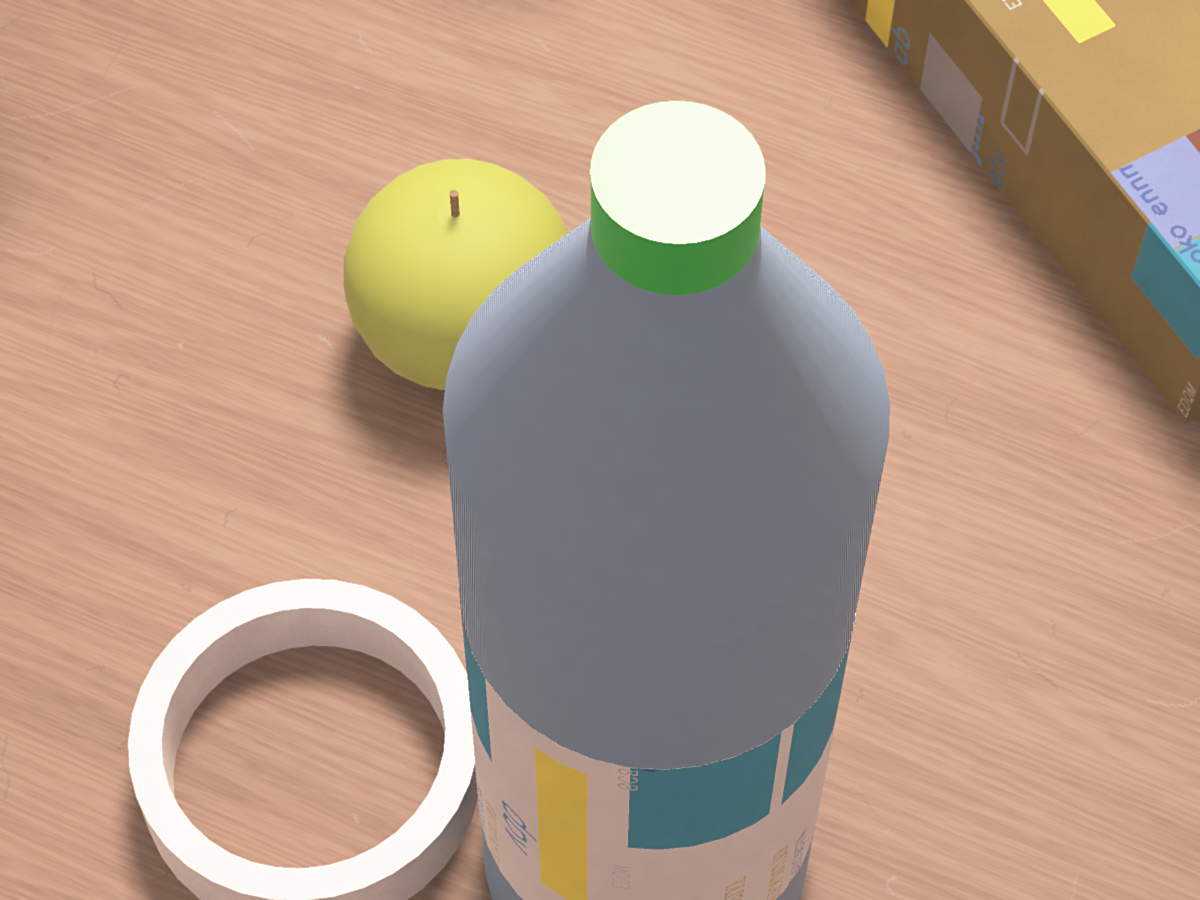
Q: Distance of the bottle seen at 660,531 from the lens in m? Reply in plain English.
A: It's about 0.502 m away.
Q: Distance of point 443,714 from the lens in m? Reply in plain English.
A: It's about 0.735 m away.
Q: Distance of point 448,533 from the lens in m? Reply in plain English.
A: It's about 0.782 m away.
Q: Distance of point 508,767 from the lens in m? Reply in plain English.
A: It's about 0.616 m away.
Q: Distance of point 170,797 from the lens in m? Reply in plain English.
A: It's about 0.715 m away.
Q: Distance of point 1007,146 from the lens in m? Reply in plain English.
A: It's about 0.823 m away.
Q: Guess how far point 805,865 is from the lens. (in m) Reply in plain English.
A: Point 805,865 sits about 0.703 m away.
Q: How much distance separates the camera from point 382,870 in m? Reply in plain English.
A: 0.705 m, roughly.
